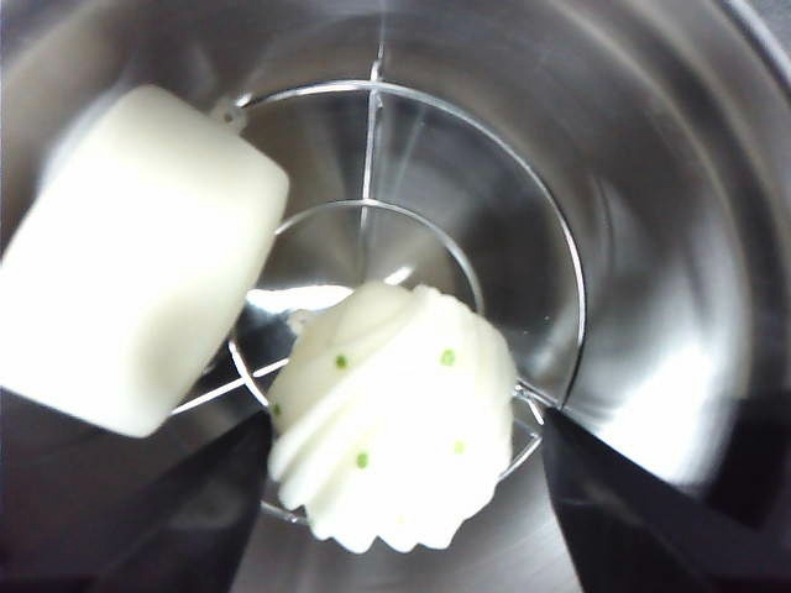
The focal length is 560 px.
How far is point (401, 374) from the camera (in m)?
0.101
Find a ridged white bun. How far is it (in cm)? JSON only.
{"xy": [383, 371], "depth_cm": 10.0}
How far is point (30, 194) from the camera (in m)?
0.111
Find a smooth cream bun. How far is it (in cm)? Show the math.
Location: (137, 260)
Edge pixels: (59, 409), (206, 115)
Span in the image = √((206 - 59)² + (409 - 115)²) = 329 px
True span ≈ 5.6 cm
Distance from the camera = focal length × true span / span in the image = 560 × 5.6 / 329 = 9.5 cm
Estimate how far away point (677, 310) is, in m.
0.129
